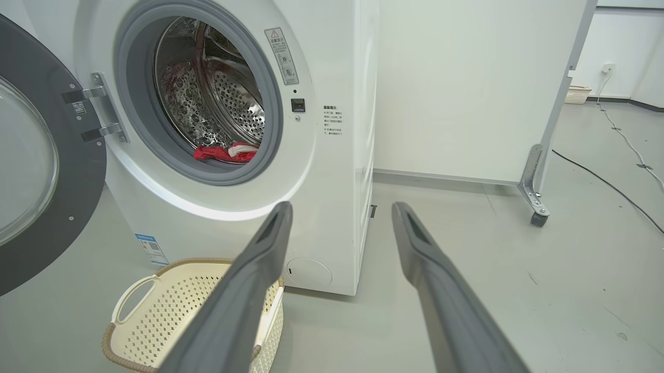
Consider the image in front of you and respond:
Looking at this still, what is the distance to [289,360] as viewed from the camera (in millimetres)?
489

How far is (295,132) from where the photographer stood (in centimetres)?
42.0

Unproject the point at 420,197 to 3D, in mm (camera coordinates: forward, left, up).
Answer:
(972, -341, -52)

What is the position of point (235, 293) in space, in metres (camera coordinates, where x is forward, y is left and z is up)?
(0.062, 0.023, -0.027)

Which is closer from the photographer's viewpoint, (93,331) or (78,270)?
(93,331)

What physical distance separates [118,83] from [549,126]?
113.2 cm

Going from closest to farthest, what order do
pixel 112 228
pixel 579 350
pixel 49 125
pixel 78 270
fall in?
pixel 49 125 < pixel 579 350 < pixel 78 270 < pixel 112 228

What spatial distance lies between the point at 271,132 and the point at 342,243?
24.5 cm

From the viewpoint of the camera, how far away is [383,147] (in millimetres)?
972

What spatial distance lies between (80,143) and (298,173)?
1.243 feet

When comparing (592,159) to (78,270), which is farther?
(592,159)

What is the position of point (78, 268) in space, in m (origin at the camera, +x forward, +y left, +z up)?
(0.715, 0.738, -0.249)

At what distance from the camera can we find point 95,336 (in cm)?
53.5

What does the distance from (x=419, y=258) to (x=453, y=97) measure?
0.884m

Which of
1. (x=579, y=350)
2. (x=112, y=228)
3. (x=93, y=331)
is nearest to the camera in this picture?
(x=579, y=350)

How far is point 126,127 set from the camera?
0.486 metres

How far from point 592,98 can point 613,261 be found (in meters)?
2.428

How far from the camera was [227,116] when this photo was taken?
2.650 feet

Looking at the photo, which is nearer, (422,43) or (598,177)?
(422,43)

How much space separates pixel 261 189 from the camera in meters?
0.494

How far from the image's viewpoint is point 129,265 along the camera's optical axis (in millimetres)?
720

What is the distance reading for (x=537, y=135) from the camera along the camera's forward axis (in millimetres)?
824

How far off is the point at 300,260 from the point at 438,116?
0.664 metres
